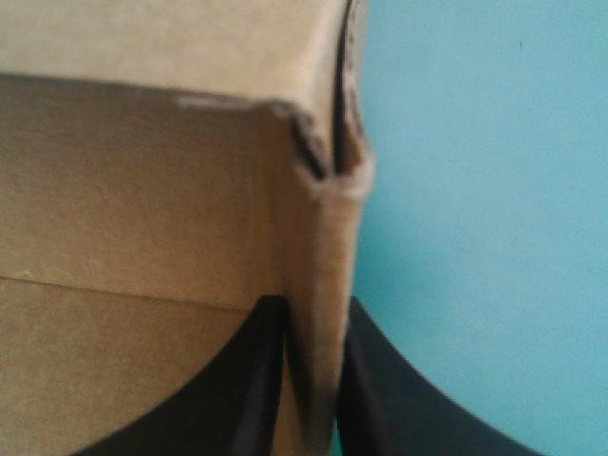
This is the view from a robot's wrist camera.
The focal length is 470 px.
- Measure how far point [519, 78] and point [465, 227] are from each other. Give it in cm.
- 8.0 centimeters.
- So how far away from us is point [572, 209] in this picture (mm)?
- 236 millimeters.
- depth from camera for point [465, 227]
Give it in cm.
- 24.1 centimeters.
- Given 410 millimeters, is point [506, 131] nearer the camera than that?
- Yes.
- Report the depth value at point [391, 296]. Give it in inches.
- 9.6 inches.
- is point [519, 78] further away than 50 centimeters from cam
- No.
